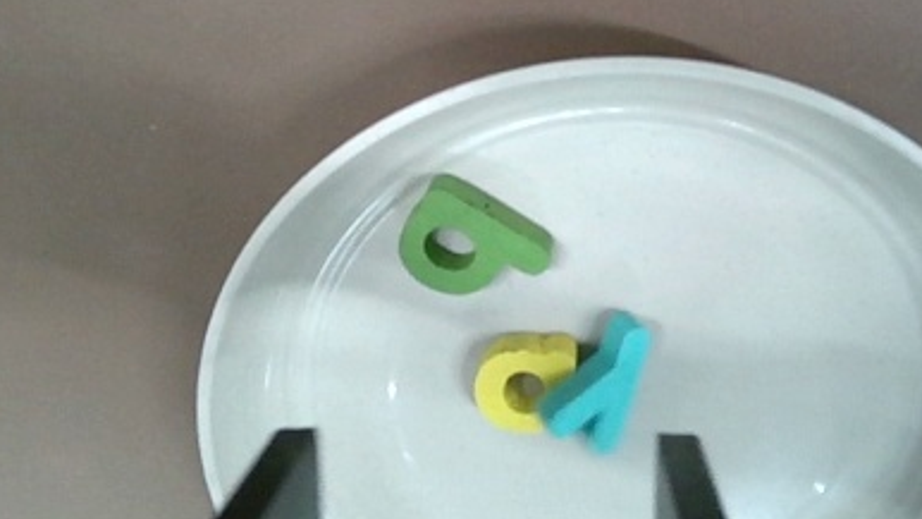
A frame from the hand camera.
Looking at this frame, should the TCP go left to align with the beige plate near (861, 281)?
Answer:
Nope
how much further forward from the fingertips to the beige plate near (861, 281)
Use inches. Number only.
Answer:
2.1
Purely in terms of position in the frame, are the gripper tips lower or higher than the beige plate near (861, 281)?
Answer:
Lower
